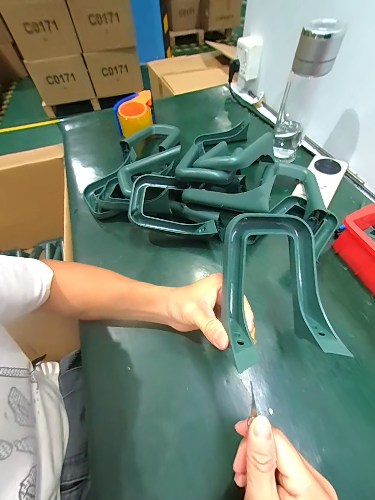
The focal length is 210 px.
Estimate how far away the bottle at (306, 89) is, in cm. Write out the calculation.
Opposite edges: (328, 18), (276, 160)
Physical size: about 32.2 cm
Size in the image = sqrt((328 - 276)^2 + (160 - 18)^2) = 151 px
Distance = focal length * physical size / size in the image = 210 * 32.2 / 151 = 44.8 cm
